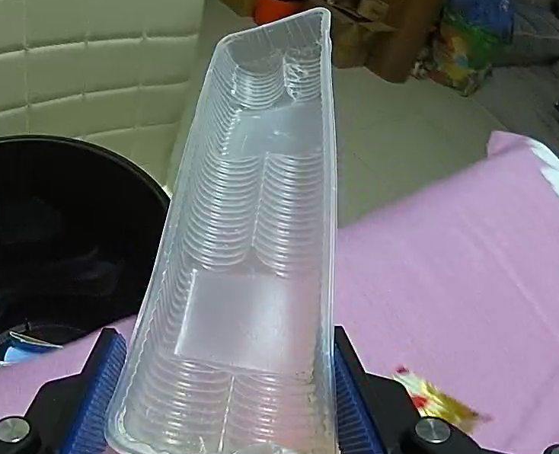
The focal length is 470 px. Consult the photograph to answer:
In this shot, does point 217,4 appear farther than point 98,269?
Yes

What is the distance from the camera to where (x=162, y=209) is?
0.305m

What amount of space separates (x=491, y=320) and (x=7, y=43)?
456 millimetres

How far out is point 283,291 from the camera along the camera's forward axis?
13.7cm

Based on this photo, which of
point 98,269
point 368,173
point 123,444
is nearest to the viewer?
point 123,444

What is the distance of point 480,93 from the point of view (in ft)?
8.199

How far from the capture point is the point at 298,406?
0.386 feet

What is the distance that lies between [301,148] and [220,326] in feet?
0.241

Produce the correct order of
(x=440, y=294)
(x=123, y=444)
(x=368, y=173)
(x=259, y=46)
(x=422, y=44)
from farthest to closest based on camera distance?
1. (x=422, y=44)
2. (x=368, y=173)
3. (x=440, y=294)
4. (x=259, y=46)
5. (x=123, y=444)

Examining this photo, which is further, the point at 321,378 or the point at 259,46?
the point at 259,46

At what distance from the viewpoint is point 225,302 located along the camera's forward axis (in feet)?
0.440

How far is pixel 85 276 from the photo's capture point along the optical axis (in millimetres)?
394

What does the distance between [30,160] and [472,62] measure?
2.409 m

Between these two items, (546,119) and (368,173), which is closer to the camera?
(368,173)

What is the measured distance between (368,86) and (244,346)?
208.4 cm

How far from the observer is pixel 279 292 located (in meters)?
0.137

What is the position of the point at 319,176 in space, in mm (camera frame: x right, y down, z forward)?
(14, -17, 161)

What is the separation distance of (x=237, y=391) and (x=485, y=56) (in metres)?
2.564

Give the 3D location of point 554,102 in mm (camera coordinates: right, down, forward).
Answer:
(2058, -905, 2968)

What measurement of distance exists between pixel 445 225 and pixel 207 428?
232 millimetres

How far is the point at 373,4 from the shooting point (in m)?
1.954

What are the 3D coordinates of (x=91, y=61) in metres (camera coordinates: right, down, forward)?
(-0.192, -0.174, 0.438)

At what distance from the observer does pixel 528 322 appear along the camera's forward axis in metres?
0.264
